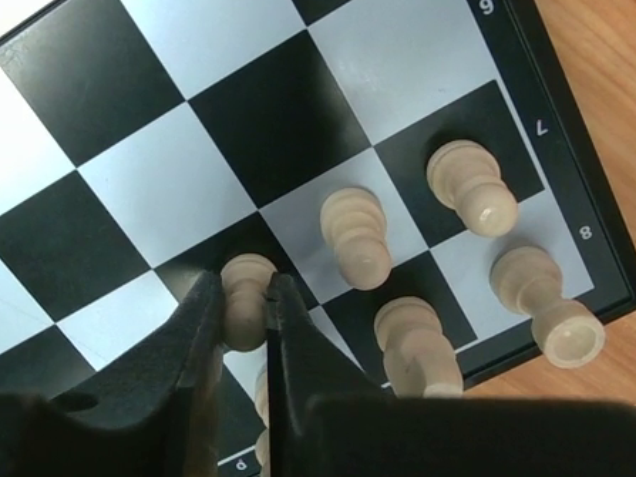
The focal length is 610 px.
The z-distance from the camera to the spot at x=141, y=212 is 0.147 meters.
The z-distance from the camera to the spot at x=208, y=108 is 0.138 meters.
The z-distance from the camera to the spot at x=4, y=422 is 0.038 meters.
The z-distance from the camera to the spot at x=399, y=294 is 0.163 meters.
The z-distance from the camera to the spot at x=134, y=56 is 0.131 meters.
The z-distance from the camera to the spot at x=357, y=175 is 0.148 meters.
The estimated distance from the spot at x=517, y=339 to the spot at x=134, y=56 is 0.123 meters.
